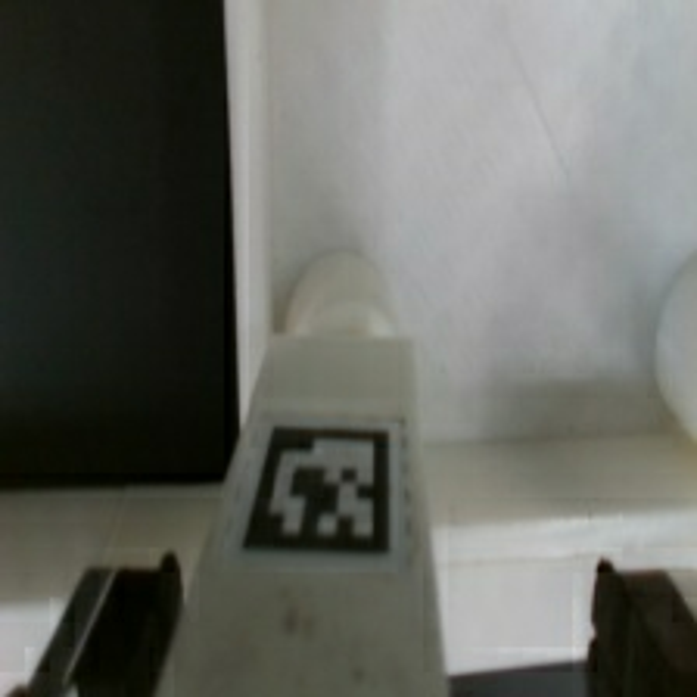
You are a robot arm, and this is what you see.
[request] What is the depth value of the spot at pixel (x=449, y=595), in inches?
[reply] around 5.2 inches
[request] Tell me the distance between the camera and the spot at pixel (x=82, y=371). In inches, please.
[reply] around 5.4 inches
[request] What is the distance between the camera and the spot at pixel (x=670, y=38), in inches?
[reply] around 5.3 inches
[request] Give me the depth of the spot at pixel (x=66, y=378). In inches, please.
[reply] around 5.4 inches
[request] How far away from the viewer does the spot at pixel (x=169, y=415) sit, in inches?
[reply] around 5.6 inches
